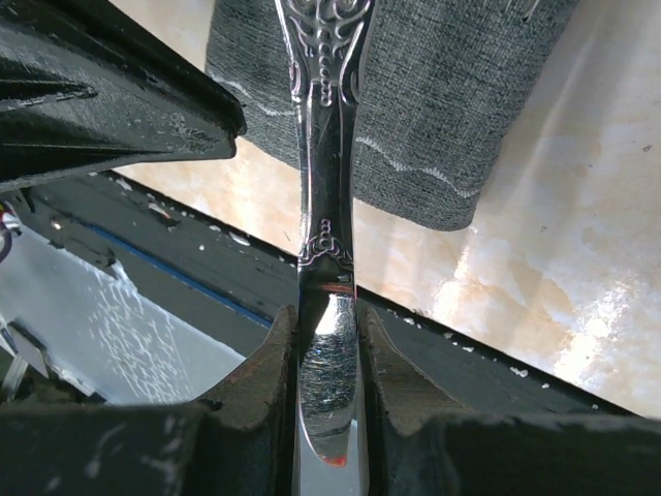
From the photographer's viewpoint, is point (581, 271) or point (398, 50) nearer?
point (398, 50)

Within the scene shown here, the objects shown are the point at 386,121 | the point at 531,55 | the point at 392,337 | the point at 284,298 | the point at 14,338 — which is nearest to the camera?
the point at 531,55

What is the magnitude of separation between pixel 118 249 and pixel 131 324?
114 millimetres

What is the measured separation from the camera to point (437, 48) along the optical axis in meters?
0.115

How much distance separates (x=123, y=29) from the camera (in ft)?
0.348

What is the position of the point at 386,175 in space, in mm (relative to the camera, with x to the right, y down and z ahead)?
(18, -23, 140)

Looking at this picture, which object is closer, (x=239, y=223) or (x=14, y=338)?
(x=239, y=223)

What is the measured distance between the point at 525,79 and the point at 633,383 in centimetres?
13.0

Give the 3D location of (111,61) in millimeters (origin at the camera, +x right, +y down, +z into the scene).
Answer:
(-50, -43, 103)

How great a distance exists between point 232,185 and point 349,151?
0.142 metres

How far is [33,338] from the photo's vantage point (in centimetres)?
72.9

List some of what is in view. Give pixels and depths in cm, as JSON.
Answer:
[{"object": "knife", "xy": [325, 176], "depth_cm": 9.9}]

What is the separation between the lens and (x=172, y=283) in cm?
32.0

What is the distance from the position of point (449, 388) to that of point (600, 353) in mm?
79

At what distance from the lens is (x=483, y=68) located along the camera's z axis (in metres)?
0.112

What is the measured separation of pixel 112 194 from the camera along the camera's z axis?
304 mm

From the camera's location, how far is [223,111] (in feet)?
0.395

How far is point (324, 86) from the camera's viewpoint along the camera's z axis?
0.302 ft
